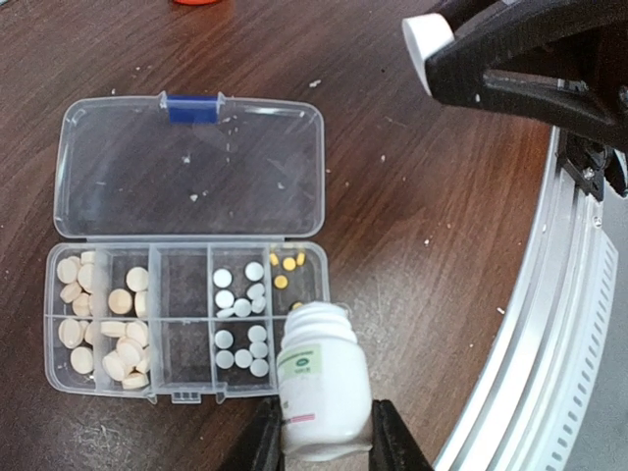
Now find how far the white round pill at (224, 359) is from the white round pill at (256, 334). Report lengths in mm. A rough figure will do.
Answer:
Somewhere around 19 mm.
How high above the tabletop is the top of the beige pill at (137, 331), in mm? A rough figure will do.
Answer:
Its top is 17 mm up.
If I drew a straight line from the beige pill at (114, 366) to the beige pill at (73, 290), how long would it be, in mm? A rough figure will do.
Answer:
Straight line: 39 mm.
